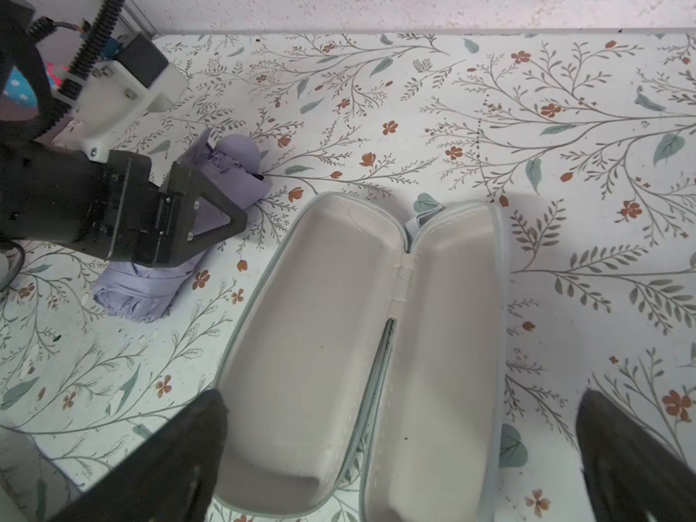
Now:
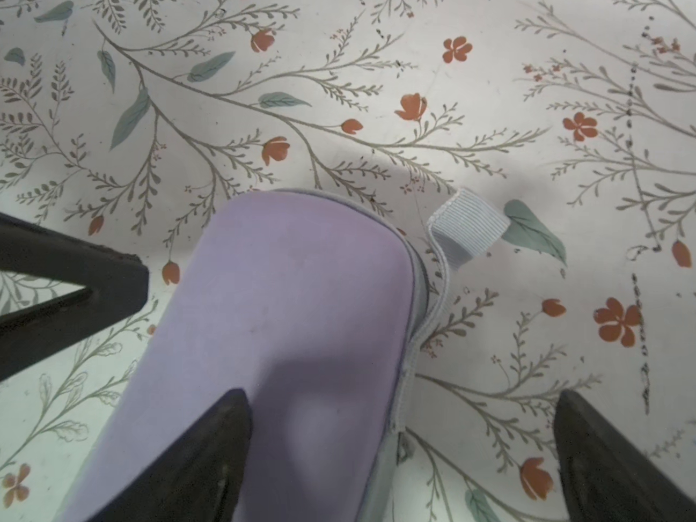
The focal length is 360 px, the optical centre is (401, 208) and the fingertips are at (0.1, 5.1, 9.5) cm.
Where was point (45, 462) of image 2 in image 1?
[179, 371]
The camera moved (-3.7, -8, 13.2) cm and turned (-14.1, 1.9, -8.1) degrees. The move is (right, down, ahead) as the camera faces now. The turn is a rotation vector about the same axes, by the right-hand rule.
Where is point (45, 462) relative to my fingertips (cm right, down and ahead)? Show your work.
In image 1: (179, 371)
Lens distortion: small
Corrected for the turn = (179, 371) rotated by (14.1, -1.9, 8.1) degrees = (164, 244)
Parallax in y = 244 − 462 = -218 px
Pixels from centre = 244 − 208 = 36 px
Depth = (focal length × move down − pixels from centre × move ahead) / parallax = (360 × (-8) − 36 × 13.2) / (-218) = (-2880 − 475.2) / (-218) = -3355.2 / (-218) = 15.4 cm
Right of the camera ≈ -15.3 cm
Down from the camera ≈ 10.2 cm
Offset = (right, down, depth) − fingertips = (-15.3, 10.2, 15.4) − (0.1, 5.1, 9.5) = (-15.4, 5.1, 5.9) cm
Is that point where the fingertips would close? no
